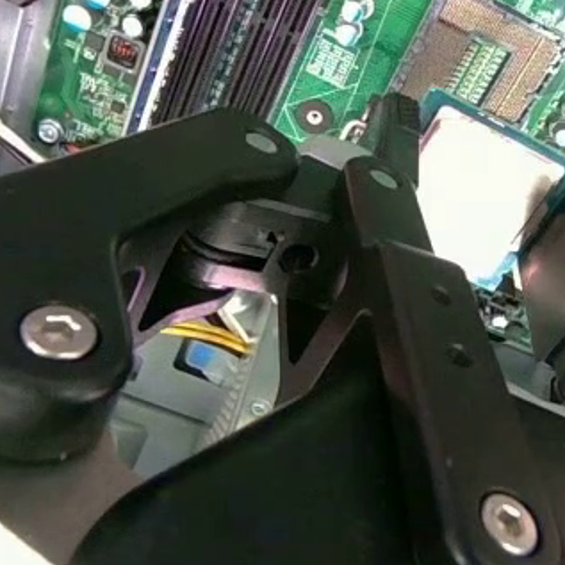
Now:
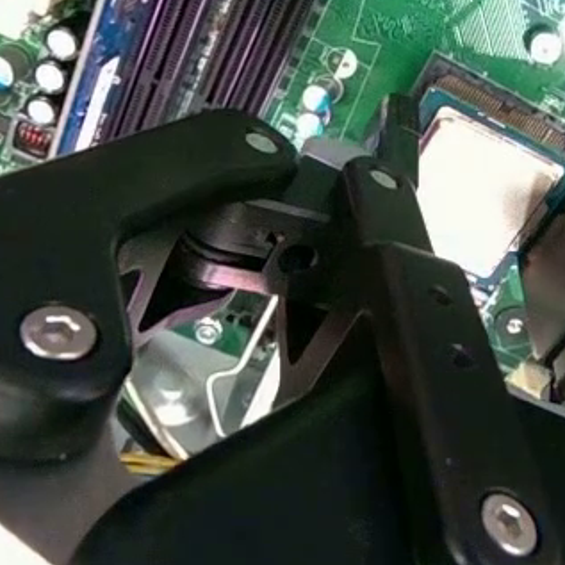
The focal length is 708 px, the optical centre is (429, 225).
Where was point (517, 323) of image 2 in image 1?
hidden
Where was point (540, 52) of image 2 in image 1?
out of view
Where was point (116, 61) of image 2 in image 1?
out of view
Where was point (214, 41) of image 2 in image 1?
out of view
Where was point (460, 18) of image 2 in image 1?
out of view
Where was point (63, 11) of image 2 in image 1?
out of view
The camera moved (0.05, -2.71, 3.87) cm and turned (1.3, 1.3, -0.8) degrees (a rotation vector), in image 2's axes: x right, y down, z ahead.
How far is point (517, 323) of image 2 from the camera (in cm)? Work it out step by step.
Match in image 1: hidden, so can't triangulate
Estimated depth ≈ 20.3 cm
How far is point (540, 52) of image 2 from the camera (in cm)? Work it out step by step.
Match in image 1: out of view, so can't triangulate
Estimated depth ≈ 16.2 cm
